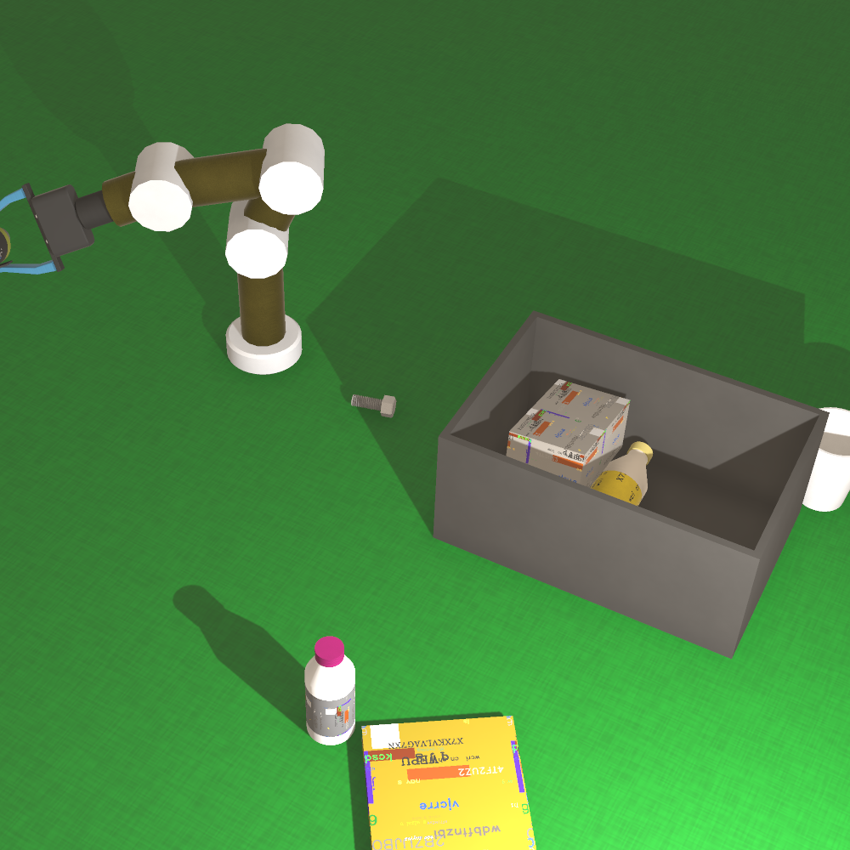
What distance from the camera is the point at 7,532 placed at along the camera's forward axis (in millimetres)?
1778

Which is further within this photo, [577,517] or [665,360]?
[665,360]

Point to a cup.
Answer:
[830, 467]

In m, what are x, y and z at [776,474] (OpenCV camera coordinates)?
(0.430, 0.061, 1.812)

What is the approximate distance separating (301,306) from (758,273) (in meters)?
0.68

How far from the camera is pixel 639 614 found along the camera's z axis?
170.2 centimetres

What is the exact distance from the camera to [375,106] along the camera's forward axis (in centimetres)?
250.1

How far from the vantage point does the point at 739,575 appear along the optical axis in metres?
1.59

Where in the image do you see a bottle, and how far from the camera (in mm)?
[330,693], 1511 mm

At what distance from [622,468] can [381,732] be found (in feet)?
1.51

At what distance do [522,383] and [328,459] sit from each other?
26.5 centimetres

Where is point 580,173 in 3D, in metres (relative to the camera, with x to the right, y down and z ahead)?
(0.249, -0.403, 2.374)

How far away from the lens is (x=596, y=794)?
1.54 meters

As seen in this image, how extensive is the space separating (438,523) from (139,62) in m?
1.22

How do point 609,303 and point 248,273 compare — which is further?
point 609,303

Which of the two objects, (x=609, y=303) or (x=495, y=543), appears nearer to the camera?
(x=495, y=543)

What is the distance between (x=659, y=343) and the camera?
81.59 inches

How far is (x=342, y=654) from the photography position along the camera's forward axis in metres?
1.50

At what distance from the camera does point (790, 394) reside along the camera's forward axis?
78.87 inches
